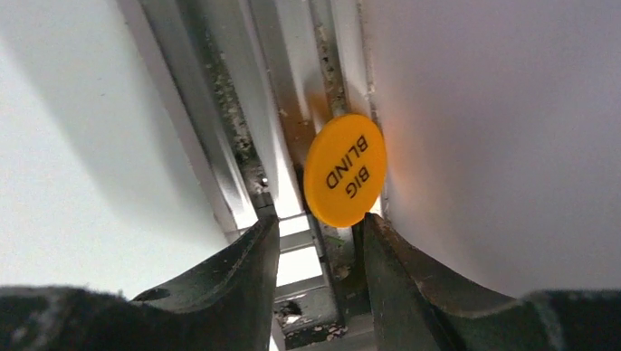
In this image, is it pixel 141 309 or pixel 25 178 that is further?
pixel 25 178

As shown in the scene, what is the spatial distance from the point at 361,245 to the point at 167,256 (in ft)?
0.37

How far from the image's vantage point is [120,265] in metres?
0.14

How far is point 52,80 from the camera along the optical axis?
0.10m

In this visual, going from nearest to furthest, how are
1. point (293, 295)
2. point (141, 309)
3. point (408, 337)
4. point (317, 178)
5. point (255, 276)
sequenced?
point (141, 309)
point (408, 337)
point (255, 276)
point (317, 178)
point (293, 295)

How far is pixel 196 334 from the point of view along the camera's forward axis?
0.175 ft

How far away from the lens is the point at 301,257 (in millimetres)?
175

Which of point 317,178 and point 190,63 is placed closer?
point 190,63

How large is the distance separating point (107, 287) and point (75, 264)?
14 millimetres

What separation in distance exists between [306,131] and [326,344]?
0.387 feet

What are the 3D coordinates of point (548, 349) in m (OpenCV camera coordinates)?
(0.021, 0.015, 0.033)

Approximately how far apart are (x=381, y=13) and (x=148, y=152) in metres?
0.10

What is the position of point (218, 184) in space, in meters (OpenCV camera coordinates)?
(-0.034, 0.004, 0.147)

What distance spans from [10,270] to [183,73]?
0.09 metres

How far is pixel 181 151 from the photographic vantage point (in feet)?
0.38

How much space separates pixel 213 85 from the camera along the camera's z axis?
5.21 inches

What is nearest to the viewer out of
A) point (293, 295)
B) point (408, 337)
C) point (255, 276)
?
point (408, 337)

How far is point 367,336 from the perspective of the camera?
0.697 ft

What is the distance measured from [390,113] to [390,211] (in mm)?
60

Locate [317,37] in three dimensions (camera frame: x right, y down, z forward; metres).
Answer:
(0.003, -0.056, 0.156)

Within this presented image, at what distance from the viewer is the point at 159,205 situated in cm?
12.5

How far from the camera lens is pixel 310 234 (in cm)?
16.9

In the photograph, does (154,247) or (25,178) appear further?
(154,247)
